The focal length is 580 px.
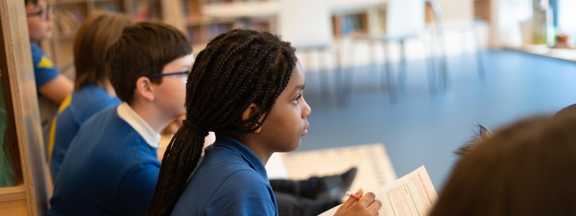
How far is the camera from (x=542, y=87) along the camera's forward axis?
4777mm

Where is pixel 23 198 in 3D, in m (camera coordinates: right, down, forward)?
(-0.58, 0.20, 1.26)

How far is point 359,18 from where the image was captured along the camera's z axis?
24.1 ft

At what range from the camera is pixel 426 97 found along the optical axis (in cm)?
492

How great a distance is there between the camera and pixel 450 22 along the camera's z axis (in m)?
5.75

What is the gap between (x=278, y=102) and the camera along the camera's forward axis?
1.07m

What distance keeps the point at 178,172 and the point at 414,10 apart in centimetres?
419

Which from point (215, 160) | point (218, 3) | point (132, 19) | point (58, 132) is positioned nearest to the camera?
point (215, 160)

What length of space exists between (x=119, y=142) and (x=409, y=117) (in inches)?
123

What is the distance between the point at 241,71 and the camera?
3.35 feet

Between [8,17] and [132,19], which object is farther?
[132,19]

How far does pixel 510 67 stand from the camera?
602cm

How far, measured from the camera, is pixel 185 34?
5.48 feet

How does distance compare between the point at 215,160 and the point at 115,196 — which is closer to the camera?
the point at 215,160

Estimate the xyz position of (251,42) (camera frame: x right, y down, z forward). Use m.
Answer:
(-0.07, -0.12, 1.06)

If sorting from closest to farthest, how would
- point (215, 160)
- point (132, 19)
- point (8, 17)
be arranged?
point (215, 160), point (8, 17), point (132, 19)

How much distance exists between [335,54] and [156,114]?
18.2 ft

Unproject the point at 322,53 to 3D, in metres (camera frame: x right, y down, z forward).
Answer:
(0.44, -0.69, 7.30)

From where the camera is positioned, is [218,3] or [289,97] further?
[218,3]

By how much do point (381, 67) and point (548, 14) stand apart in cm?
201

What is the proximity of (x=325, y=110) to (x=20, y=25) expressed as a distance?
3.54 metres

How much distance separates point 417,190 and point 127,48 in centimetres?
94

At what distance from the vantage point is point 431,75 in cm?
593
